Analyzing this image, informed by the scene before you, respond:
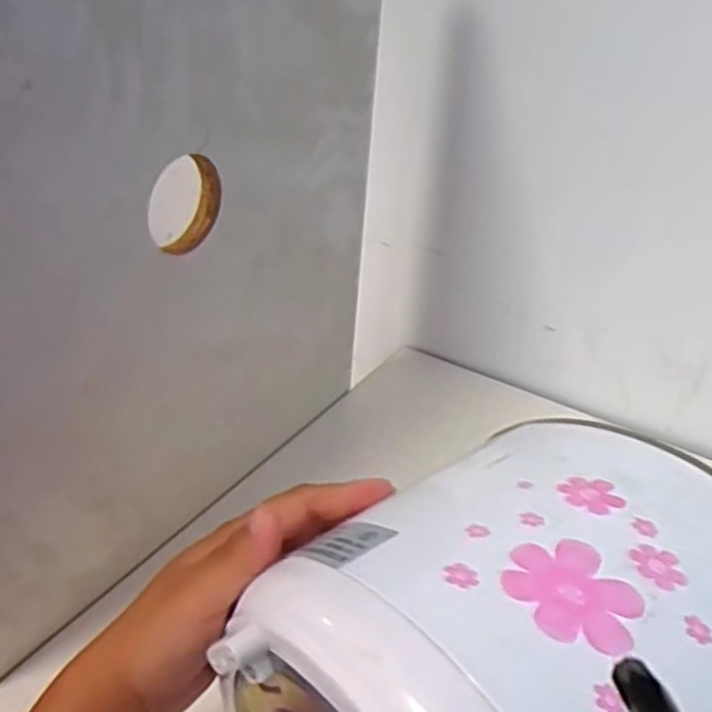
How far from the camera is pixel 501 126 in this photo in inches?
24.65

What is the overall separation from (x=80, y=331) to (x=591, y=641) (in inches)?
10.99

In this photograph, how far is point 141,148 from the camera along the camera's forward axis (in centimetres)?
36.9

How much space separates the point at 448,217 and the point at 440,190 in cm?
2.6

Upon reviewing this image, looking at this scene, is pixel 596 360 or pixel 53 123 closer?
pixel 53 123

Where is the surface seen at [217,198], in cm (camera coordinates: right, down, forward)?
(-8.6, -9.9, 44.1)

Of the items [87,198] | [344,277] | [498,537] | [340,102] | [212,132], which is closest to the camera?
[498,537]

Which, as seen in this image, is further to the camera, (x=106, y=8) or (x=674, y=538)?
(x=106, y=8)

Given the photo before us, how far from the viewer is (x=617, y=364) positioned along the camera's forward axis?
2.168 feet

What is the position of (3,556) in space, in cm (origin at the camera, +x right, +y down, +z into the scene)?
(-20.5, 11.7, 40.2)

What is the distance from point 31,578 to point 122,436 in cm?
10.2

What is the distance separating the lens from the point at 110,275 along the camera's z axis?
382 mm

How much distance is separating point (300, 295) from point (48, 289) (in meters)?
0.24

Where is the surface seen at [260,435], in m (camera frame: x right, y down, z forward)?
(-0.077, 0.063, 0.576)

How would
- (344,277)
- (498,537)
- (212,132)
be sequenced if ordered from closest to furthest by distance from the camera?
1. (498,537)
2. (212,132)
3. (344,277)

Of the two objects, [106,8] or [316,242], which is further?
[316,242]

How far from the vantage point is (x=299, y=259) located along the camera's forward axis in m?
0.54

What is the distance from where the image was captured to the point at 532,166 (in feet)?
2.09

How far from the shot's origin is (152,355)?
0.44m

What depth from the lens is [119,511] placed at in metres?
0.47

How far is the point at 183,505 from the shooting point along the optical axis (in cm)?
52.3

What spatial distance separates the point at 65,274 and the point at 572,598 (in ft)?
0.88

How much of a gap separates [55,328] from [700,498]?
0.30 meters
